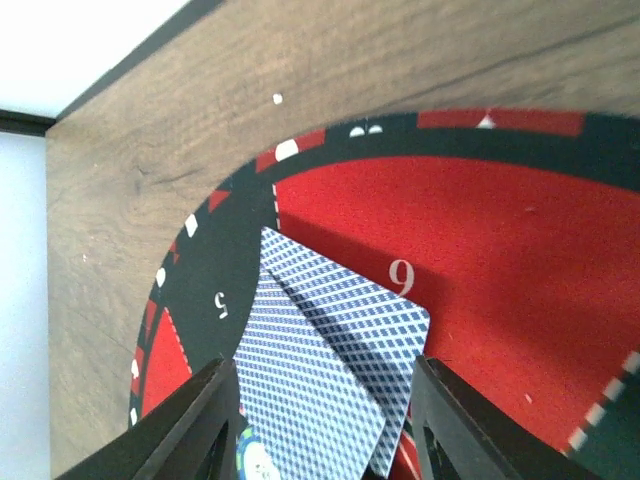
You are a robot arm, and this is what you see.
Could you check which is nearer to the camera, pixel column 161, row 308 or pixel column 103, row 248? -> pixel column 161, row 308
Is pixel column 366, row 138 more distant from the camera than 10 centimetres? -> yes
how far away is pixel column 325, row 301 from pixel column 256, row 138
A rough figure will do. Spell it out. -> nine centimetres
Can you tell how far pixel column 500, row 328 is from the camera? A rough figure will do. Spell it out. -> ten centimetres
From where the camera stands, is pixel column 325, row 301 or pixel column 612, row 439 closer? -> pixel column 612, row 439
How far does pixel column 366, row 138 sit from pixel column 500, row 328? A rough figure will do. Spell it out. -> seven centimetres
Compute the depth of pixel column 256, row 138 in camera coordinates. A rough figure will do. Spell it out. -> nineteen centimetres
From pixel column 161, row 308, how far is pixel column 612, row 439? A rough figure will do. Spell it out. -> twenty-five centimetres
